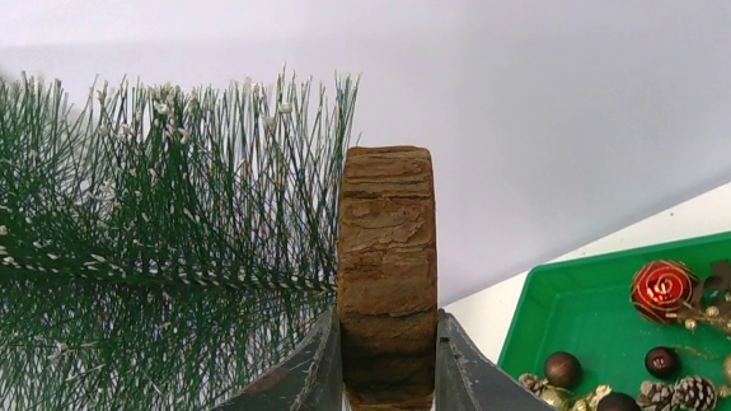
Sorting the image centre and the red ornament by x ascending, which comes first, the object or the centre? The centre
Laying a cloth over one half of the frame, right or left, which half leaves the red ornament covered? Right
